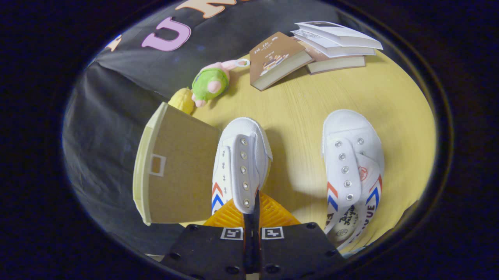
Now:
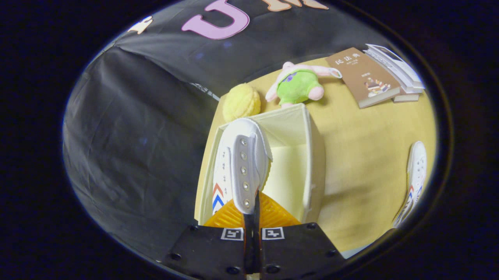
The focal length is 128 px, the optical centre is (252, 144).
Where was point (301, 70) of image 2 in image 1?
[206, 69]
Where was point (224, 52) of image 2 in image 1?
[174, 61]
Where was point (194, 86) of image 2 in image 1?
[156, 93]
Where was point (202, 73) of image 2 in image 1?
[160, 81]
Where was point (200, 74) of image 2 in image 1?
[159, 82]
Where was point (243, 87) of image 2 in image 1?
[180, 91]
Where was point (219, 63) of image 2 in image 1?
[172, 71]
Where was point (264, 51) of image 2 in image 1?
[206, 56]
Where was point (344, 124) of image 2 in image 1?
[242, 109]
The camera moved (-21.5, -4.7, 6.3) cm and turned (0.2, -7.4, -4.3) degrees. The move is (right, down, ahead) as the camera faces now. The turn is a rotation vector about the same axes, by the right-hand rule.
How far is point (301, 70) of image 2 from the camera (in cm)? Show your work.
Match in image 1: (206, 69)
Lens distortion: too large to triangulate
Depth ≈ 26.8 cm
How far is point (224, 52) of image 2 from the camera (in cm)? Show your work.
Match in image 1: (174, 61)
Lens distortion: too large to triangulate
Depth ≈ 49.8 cm
